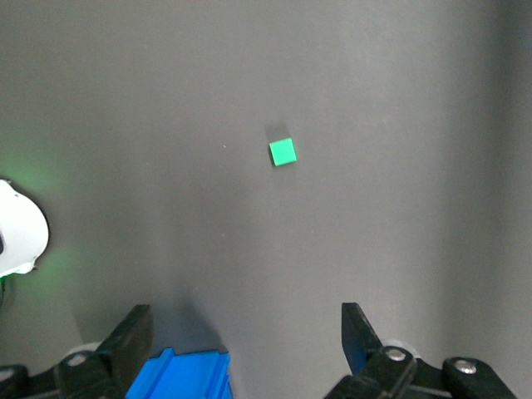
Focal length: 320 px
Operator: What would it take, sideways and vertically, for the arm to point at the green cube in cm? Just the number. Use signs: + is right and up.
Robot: [3.4, 11.3]
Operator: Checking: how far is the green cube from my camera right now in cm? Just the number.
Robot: 51.6
